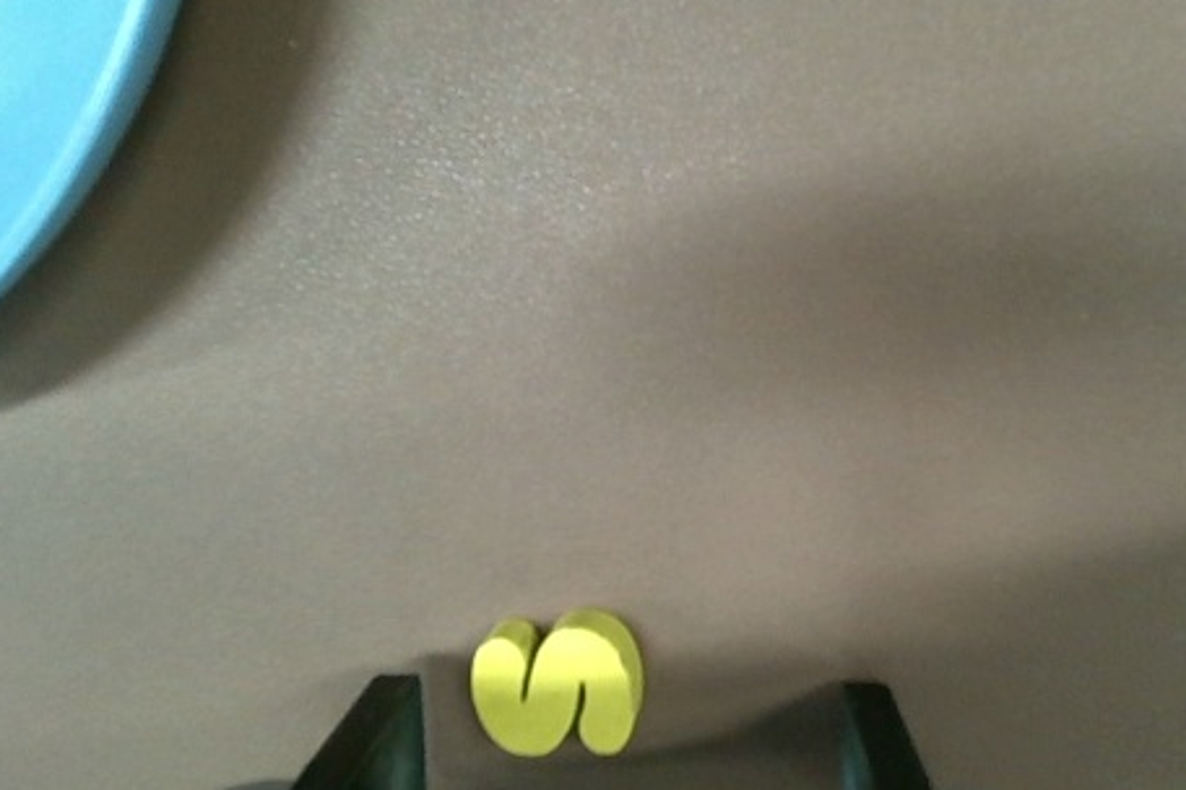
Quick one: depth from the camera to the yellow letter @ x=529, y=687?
approximately 14.7 centimeters
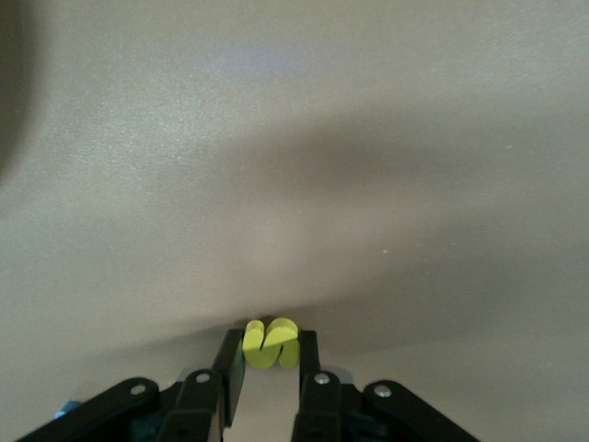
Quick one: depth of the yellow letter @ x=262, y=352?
approximately 14.5 centimeters
